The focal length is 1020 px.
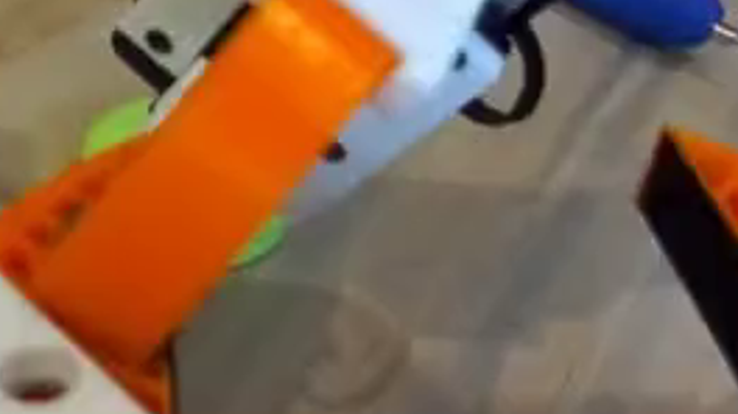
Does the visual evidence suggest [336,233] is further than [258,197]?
Yes

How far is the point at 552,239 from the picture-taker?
1.542ft

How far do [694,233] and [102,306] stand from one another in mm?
94

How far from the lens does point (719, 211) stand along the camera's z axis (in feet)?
0.548

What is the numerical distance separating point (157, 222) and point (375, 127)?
0.326ft

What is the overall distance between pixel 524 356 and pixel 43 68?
0.242m

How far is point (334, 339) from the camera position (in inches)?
15.15

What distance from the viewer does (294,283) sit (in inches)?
15.72

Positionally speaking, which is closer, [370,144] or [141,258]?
[141,258]

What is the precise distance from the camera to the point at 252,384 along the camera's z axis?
35.7 cm

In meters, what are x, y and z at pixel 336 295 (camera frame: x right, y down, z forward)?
(-0.013, 0.034, 0.403)

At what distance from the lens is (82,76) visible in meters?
0.457

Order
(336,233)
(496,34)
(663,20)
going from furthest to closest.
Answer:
(663,20)
(336,233)
(496,34)

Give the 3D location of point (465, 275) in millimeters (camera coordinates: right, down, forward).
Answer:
(38, 27, 435)

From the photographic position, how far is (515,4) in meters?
0.212

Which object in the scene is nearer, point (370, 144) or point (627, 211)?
point (370, 144)

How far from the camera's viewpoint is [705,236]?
0.559 feet

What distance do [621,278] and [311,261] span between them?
0.138 m

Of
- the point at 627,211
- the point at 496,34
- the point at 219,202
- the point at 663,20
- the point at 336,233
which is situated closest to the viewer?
the point at 219,202

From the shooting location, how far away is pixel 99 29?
1.601ft

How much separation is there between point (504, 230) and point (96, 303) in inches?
13.19

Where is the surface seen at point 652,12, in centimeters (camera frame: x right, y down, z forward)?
(16.0, -11.3, 62.0)

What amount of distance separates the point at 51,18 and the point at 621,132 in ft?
0.976
